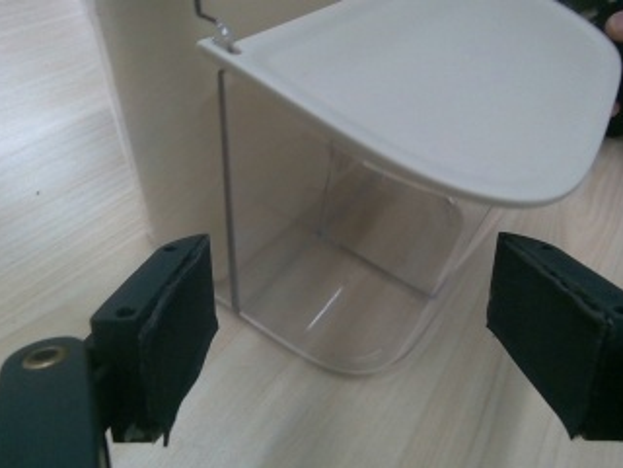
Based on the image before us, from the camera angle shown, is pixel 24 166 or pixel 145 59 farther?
pixel 24 166

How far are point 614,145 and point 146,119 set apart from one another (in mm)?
360

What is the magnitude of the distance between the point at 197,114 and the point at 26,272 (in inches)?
5.00

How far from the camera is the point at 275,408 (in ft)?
0.548

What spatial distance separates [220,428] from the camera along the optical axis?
0.523ft

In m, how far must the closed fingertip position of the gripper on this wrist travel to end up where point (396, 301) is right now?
0.104

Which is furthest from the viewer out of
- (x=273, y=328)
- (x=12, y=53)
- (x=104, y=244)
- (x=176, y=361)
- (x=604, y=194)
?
(x=12, y=53)

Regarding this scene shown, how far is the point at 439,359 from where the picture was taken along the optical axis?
0.190m

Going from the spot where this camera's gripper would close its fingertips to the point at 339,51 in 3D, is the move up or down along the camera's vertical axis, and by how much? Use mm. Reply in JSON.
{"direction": "up", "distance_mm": 60}

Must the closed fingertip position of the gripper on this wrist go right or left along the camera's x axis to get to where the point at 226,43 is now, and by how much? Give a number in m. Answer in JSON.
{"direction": "left", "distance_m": 0.031}

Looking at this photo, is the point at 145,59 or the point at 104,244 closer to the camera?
the point at 145,59

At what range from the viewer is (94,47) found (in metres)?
0.347

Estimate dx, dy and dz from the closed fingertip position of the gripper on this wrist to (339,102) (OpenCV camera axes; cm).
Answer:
(-0.4, -3.5, -2.5)

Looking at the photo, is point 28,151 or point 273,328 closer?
point 273,328

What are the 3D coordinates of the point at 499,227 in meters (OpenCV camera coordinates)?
(0.114, -0.004, 0.256)

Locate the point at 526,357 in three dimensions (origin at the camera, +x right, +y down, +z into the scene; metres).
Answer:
(0.044, 0.025, 0.086)

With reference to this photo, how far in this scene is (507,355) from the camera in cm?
19.5

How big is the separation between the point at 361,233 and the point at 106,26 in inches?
6.15

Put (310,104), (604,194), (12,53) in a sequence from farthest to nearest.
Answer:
(12,53), (604,194), (310,104)

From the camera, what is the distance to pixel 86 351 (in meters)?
0.066

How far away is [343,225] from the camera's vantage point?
24.0 centimetres

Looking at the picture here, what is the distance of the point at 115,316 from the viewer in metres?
0.067

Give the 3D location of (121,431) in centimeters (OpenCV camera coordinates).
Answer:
(-3.1, 3.3, 6.9)

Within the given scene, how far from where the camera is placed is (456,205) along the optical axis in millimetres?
264

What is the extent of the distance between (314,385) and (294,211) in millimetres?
91

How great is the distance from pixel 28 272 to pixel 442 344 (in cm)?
19.5

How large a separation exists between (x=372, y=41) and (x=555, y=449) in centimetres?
17.0
